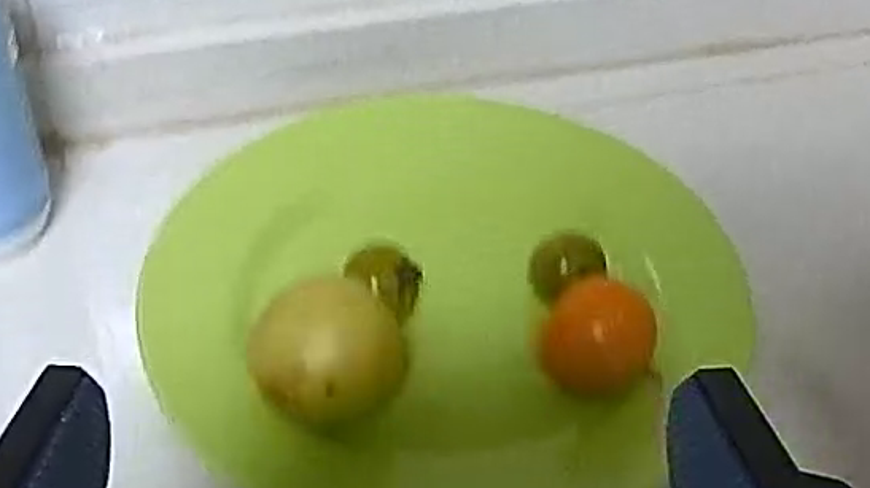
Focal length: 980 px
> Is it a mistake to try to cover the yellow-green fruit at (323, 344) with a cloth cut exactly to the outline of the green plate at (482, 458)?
No
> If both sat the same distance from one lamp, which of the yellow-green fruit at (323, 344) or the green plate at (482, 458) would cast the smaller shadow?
The yellow-green fruit
